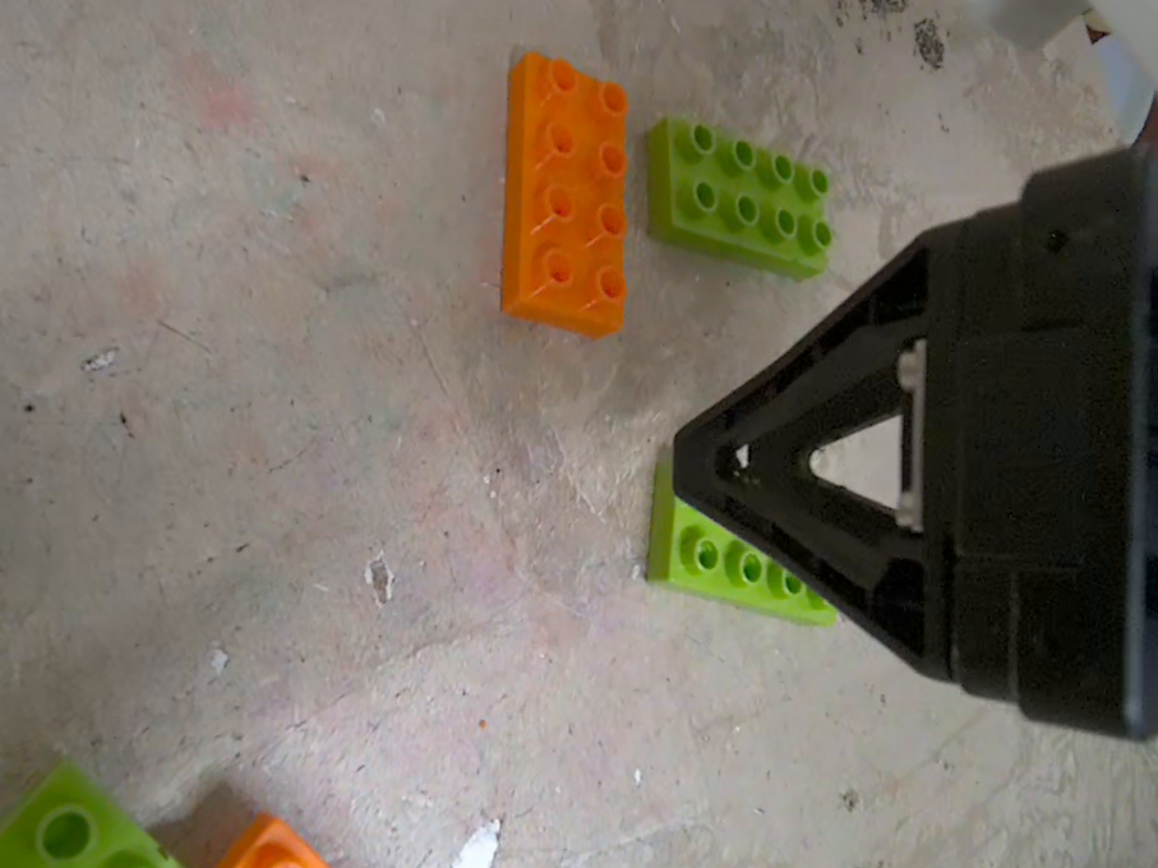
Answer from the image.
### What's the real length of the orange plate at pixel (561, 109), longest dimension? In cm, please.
Roughly 6.4 centimeters.

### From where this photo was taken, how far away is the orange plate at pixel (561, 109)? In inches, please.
The camera is 8.7 inches from the orange plate at pixel (561, 109).

